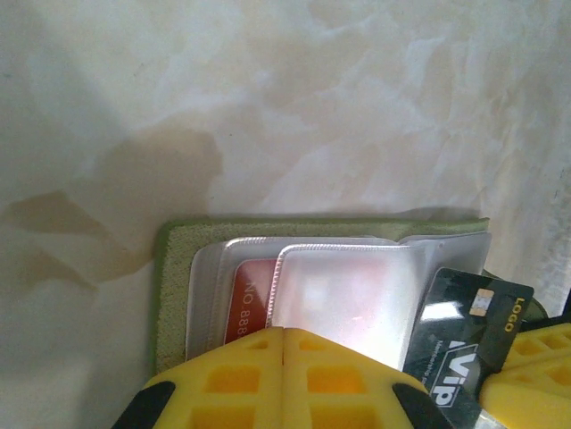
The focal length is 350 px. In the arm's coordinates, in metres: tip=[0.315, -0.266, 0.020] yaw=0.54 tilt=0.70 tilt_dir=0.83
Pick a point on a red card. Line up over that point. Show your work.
Red card: pixel (252, 277)
Spot straight below the gripper: (265, 332)
Gap right in the picture: about -0.009 m
Gap up in the picture: about 0.023 m
Picture right, in the arm's axes = (cos(yaw), sin(yaw)) = (cos(0.54), sin(0.54)) = (0.858, 0.514)
Picture up, in the arm's axes = (-sin(yaw), cos(yaw)) = (-0.514, 0.858)
Move = gap right * picture right + gap up * picture up = -0.009 * (0.858, 0.514) + 0.023 * (-0.514, 0.858) = (-0.020, 0.015) m
Goal = tip + move = (0.315, -0.266) + (-0.020, 0.015) = (0.295, -0.251) m
Length of the move = sqrt((-0.020)^2 + 0.015^2) = 0.025 m
Already lined up (within 0.02 m)? 0.025 >= 0.02, so no
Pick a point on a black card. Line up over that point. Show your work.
Black card: pixel (468, 322)
Spot straight below the gripper: (265, 332)
Gap right in the picture: about 0.082 m
Gap up in the picture: about -0.018 m (as if seen from straight overhead; perspective puts the point's pixel above the landing spot)
Picture right, in the arm's axes = (cos(yaw), sin(yaw)) = (cos(0.54), sin(0.54)) = (0.858, 0.514)
Picture up, in the arm's axes = (-sin(yaw), cos(yaw)) = (-0.514, 0.858)
Move = gap right * picture right + gap up * picture up = 0.082 * (0.858, 0.514) + (-0.018) * (-0.514, 0.858) = (0.080, 0.027) m
Goal = tip + move = (0.315, -0.266) + (0.080, 0.027) = (0.395, -0.239) m
Length of the move = sqrt(0.080^2 + 0.027^2) = 0.084 m
Already lined up (within 0.02 m)? 0.084 >= 0.02, so no
